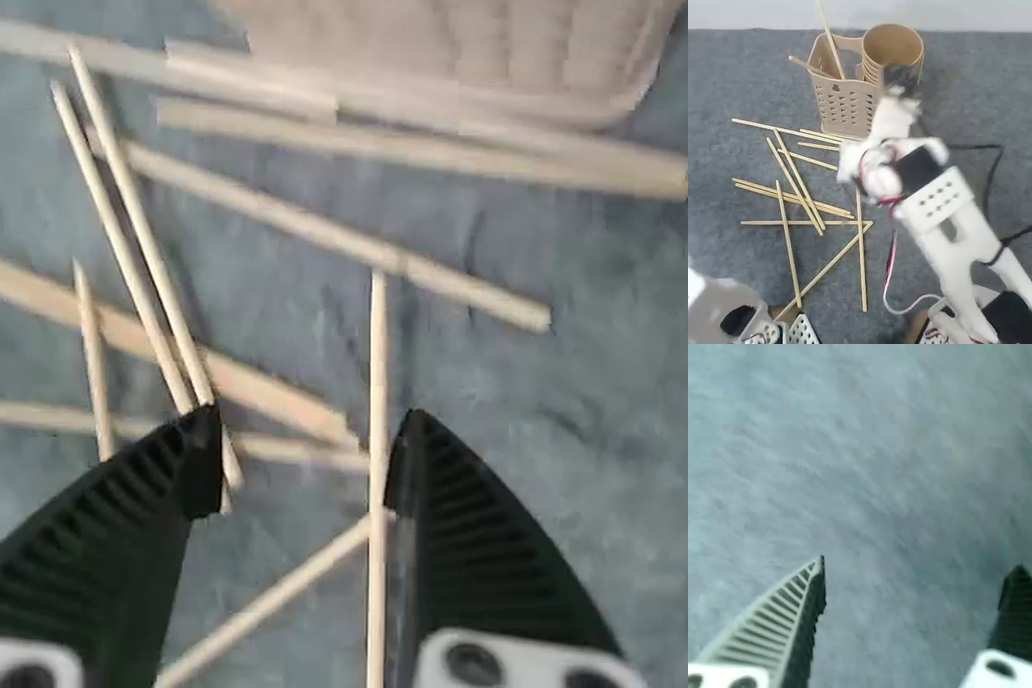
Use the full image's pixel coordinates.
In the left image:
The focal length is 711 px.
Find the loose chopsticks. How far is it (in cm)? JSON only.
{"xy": [320, 233], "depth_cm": 26.1}
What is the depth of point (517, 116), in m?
0.236
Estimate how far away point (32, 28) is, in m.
0.307
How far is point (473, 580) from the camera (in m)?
0.088
